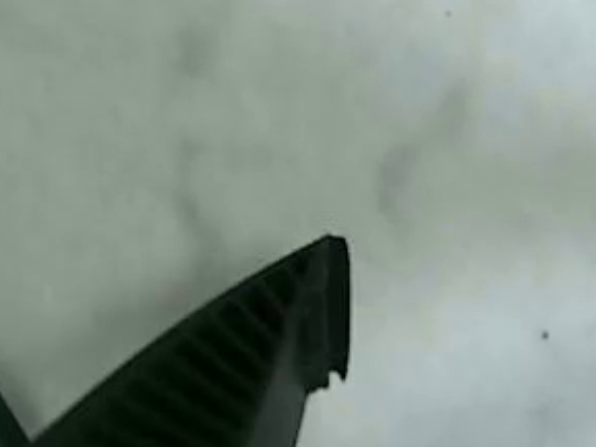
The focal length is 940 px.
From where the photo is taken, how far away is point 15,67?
0.450ft

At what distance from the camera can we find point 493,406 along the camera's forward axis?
0.462ft

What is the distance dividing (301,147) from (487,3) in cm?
3.4

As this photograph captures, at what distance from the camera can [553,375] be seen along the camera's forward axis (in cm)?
13.9

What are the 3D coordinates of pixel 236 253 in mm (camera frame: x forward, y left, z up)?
(139, 9, -4)

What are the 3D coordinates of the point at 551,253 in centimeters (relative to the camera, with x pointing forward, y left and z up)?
(13.6, -3.7, -0.4)

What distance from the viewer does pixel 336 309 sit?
4.93 inches

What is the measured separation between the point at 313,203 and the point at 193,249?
1.9 cm

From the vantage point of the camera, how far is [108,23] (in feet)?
0.442

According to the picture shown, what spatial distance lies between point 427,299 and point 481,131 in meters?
0.026

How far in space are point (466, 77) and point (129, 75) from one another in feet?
0.159

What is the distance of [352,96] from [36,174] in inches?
1.86

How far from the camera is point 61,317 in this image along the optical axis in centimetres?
14.3

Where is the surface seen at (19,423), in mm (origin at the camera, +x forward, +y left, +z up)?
(147, 41, -29)

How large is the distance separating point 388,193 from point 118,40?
0.044m

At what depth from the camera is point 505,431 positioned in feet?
0.464

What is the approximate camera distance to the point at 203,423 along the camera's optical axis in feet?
0.319

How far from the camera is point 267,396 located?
10.3 cm
